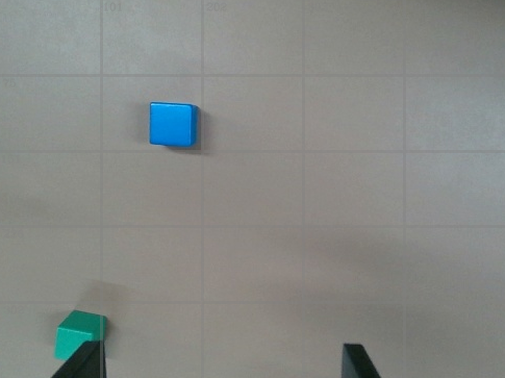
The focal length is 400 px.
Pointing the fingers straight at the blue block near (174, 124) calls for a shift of 8 cm to the left and 12 cm up.
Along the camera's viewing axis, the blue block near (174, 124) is 48 cm out.
